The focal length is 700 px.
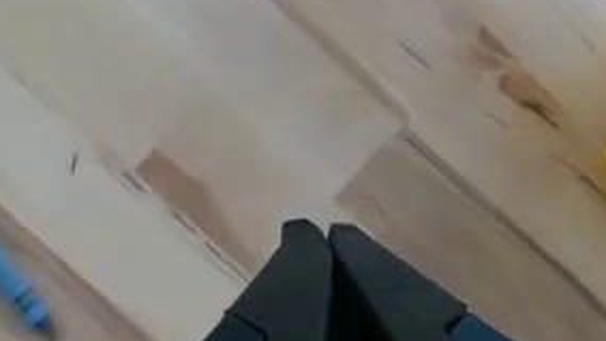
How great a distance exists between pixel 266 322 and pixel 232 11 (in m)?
0.200

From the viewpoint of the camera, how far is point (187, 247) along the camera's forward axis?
26.9 centimetres

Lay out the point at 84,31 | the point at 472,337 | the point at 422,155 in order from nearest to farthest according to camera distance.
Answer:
the point at 472,337
the point at 84,31
the point at 422,155

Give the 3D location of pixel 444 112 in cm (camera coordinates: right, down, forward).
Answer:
(5.4, -2.3, 27.2)

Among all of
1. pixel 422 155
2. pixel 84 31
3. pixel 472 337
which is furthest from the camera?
pixel 422 155

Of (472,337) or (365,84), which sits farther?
(365,84)

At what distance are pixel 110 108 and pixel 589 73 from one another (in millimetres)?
186

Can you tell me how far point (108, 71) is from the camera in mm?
254

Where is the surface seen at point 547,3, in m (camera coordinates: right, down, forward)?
(0.094, -0.065, 0.269)

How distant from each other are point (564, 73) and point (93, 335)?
21.0 cm

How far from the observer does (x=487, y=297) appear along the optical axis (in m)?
0.286

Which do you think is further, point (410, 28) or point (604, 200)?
point (604, 200)

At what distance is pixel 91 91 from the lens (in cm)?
25.5

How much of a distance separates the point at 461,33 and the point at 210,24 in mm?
96

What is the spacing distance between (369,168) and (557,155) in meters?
0.076

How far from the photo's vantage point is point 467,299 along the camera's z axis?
286 mm

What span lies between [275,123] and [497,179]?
91mm

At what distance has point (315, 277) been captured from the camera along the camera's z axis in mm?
85

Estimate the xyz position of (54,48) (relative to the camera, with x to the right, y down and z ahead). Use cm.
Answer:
(-9.2, -4.5, 25.1)

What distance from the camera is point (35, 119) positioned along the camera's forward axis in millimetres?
254

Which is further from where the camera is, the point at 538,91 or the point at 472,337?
the point at 538,91

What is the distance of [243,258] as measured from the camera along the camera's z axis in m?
0.272

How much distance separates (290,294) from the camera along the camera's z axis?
0.079m
